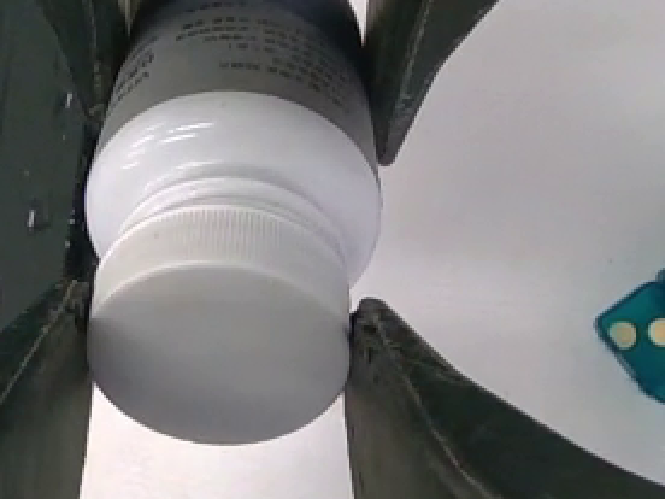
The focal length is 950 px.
(1) Who's closer to the camera, the spot at (68, 10) or the spot at (384, 348)?
Solution: The spot at (384, 348).
(2) What's the z-distance of the spot at (651, 95) from the camera? I need it in centimeters. Round it.
Solution: Approximately 38 centimeters.
(3) Along the viewing direction, how far away is the spot at (468, 326)? I need it in centimeters. Round it.
Solution: Approximately 38 centimeters.
(4) Which of the spot at (408, 114) or the spot at (627, 160) is the shorter distance from the camera?
Solution: The spot at (408, 114).
(5) depth from camera for the spot at (437, 266)
I need it in centimeters. Round it.
Solution: Approximately 38 centimeters.
